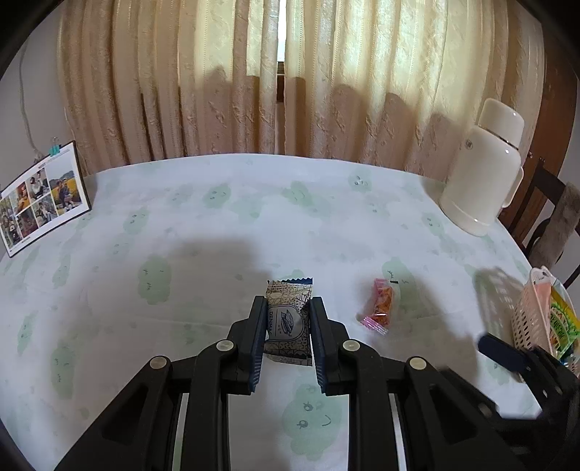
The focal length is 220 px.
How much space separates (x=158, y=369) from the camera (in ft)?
0.198

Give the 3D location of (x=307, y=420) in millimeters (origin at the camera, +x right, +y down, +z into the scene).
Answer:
(14, 131, 130)

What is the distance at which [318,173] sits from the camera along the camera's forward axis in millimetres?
371

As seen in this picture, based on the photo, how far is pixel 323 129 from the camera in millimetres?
673

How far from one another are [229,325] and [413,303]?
7.42 inches

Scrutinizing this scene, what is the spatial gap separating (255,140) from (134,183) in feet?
1.710

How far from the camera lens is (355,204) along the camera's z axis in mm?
327

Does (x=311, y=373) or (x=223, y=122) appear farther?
(x=223, y=122)

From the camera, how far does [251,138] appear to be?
2.421 ft

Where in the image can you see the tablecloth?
(203, 232)

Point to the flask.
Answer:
(485, 166)

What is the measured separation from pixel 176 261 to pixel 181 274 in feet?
0.071

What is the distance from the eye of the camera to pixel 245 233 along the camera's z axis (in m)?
0.269

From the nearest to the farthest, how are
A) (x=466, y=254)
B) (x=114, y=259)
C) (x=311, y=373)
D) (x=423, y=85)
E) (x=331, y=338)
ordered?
(x=331, y=338) < (x=311, y=373) < (x=114, y=259) < (x=466, y=254) < (x=423, y=85)

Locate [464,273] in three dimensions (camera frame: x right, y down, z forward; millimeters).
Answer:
(246, 38, 240)

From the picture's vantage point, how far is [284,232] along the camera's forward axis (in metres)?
0.274

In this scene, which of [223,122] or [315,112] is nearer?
[315,112]

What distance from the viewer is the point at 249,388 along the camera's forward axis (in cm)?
6.7

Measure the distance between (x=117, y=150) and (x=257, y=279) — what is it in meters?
0.946
